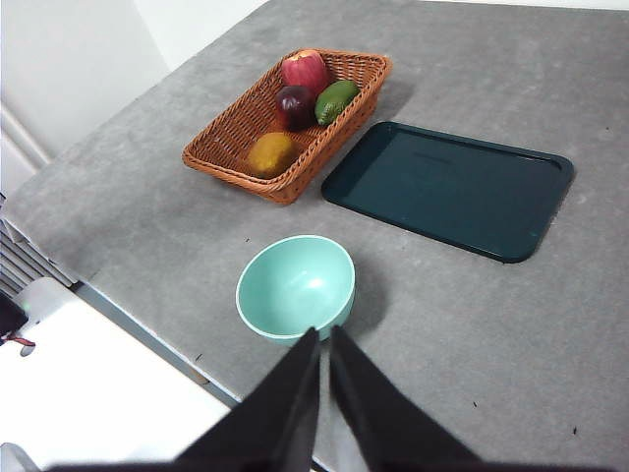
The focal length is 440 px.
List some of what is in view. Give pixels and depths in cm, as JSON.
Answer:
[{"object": "dark red-purple fruit", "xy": [293, 103], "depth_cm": 62.6}, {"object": "flat dark green rectangular tray", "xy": [447, 188], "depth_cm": 52.9}, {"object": "red apple", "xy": [307, 69], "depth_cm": 65.7}, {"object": "green fruit", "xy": [336, 101], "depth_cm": 61.0}, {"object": "small orange fruit", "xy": [270, 153], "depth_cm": 57.9}, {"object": "brown wicker basket", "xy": [218, 147], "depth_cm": 64.4}]

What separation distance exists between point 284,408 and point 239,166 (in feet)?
1.96

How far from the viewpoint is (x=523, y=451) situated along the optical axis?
33.9 centimetres

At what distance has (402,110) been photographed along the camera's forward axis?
65.7 cm

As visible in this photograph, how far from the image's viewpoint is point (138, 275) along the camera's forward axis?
1.853 ft

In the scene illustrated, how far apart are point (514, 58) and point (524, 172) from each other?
254mm

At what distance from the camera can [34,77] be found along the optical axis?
128.7cm

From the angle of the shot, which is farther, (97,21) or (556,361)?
(97,21)

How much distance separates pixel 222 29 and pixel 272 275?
3.472 feet

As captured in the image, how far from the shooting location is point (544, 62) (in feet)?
2.12

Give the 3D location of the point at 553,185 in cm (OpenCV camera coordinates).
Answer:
(25.6, -5.4, 49.2)

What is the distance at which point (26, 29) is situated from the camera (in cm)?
122.6

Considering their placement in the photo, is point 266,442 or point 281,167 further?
point 281,167

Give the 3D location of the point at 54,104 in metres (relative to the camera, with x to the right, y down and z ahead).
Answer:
(-0.815, -0.396, 1.355)

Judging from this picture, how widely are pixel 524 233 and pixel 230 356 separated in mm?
329

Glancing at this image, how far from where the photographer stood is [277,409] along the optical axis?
0.08m

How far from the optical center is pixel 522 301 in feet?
1.37

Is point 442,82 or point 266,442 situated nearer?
point 266,442
